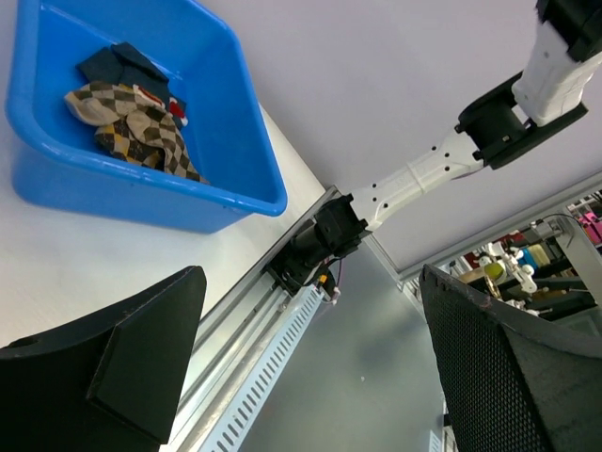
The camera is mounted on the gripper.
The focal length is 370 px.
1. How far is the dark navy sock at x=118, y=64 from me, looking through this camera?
around 54.1 centimeters
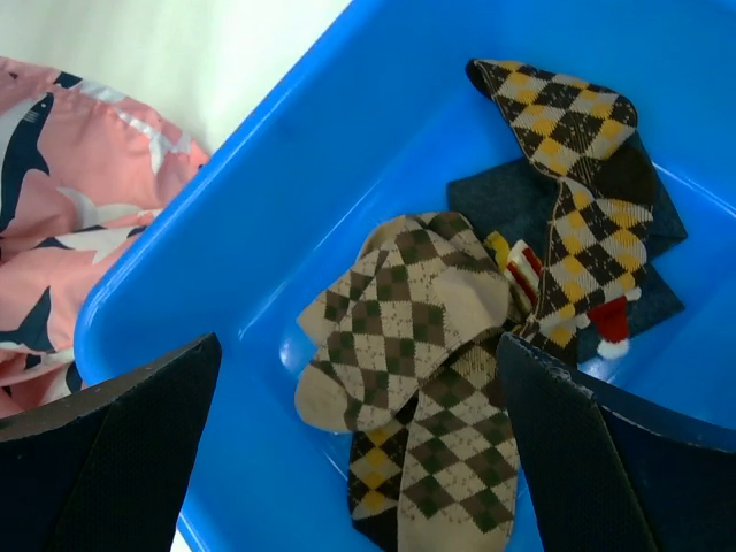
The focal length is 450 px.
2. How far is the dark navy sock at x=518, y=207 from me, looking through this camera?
around 32.3 centimeters
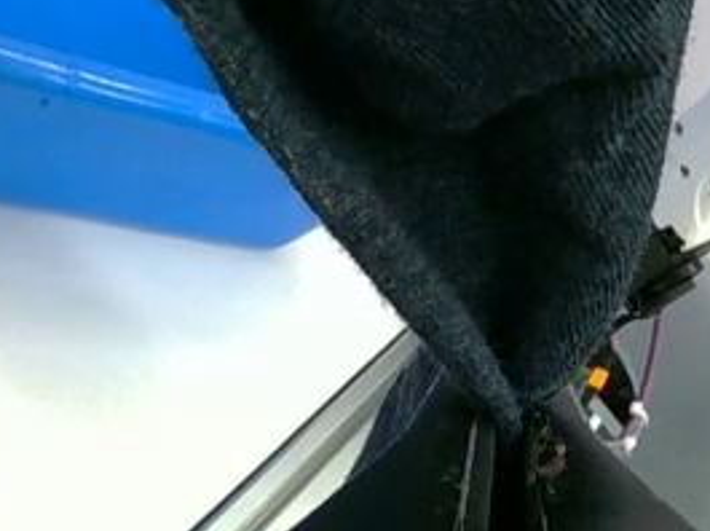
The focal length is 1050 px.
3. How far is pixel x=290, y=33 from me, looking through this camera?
around 12.6 centimeters
